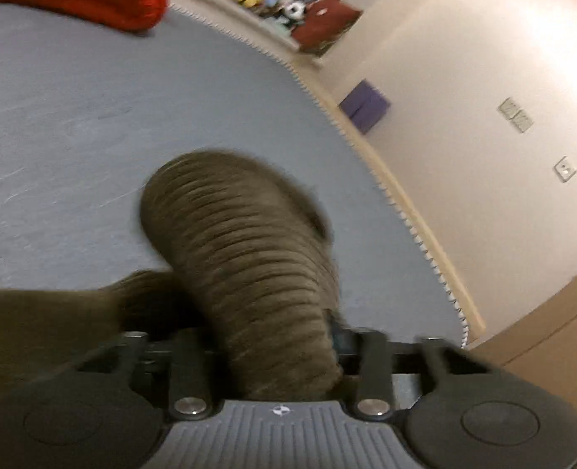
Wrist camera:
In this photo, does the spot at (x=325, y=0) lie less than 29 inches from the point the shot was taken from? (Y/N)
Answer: N
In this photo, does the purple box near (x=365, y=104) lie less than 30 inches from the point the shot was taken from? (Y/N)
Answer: N
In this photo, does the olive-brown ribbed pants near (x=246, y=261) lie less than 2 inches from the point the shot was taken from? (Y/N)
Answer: N
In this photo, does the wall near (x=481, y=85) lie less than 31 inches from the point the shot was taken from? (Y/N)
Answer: N
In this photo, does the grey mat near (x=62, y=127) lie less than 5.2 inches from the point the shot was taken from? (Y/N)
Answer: N
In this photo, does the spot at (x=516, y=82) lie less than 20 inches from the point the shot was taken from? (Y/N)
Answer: N
